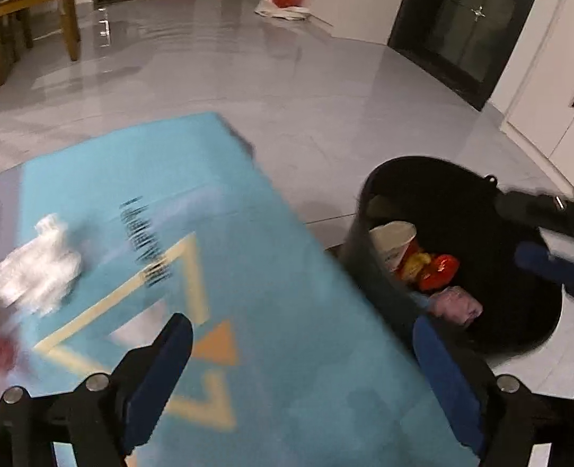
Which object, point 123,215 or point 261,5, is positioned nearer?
point 123,215

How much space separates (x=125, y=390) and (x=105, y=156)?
28.1 cm

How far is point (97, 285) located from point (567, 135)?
1713 mm

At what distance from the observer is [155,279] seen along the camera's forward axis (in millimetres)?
209

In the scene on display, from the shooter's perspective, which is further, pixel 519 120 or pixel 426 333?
pixel 519 120

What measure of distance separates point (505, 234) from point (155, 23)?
2.175m

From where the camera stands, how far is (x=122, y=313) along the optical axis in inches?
7.40

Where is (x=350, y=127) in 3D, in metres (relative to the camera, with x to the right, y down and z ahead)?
(0.209, -0.356, 1.040)

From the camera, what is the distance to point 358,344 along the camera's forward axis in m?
0.199

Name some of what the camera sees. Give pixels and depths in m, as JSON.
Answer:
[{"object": "round black plastic bin", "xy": [365, 242], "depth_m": 0.223}]

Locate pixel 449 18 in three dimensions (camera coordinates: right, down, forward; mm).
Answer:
(1104, -1498, 1684)

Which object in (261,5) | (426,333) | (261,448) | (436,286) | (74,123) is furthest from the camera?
(261,5)

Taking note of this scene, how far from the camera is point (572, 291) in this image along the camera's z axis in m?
0.147

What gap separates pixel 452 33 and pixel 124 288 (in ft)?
7.900

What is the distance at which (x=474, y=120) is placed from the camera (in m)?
1.386

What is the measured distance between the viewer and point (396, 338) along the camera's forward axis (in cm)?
20.8

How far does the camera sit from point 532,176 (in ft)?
3.773

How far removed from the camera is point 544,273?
164 millimetres
